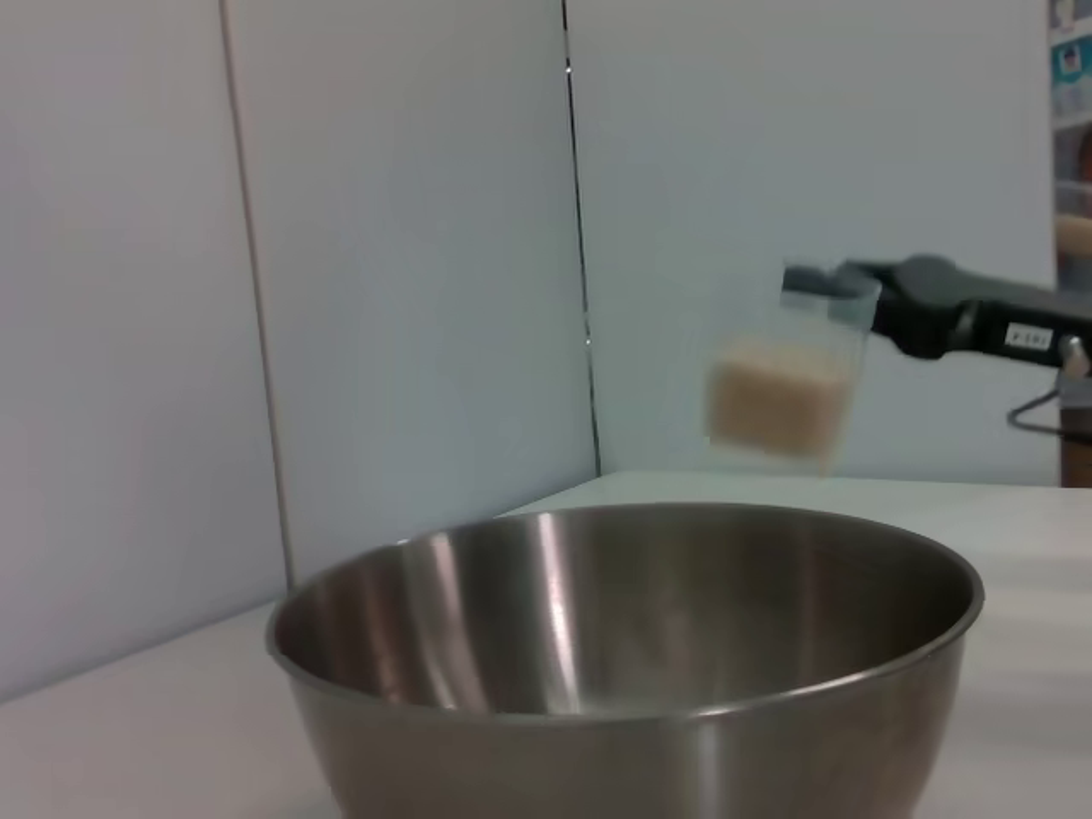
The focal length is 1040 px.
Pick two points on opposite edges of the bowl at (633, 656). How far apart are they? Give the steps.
Real size ≈ 18.5 cm
Edges: (277, 661), (961, 661)
Size in the image = 961 - 277 = 684 px
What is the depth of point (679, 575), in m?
0.436
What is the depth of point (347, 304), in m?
0.713
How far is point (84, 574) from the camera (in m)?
0.565
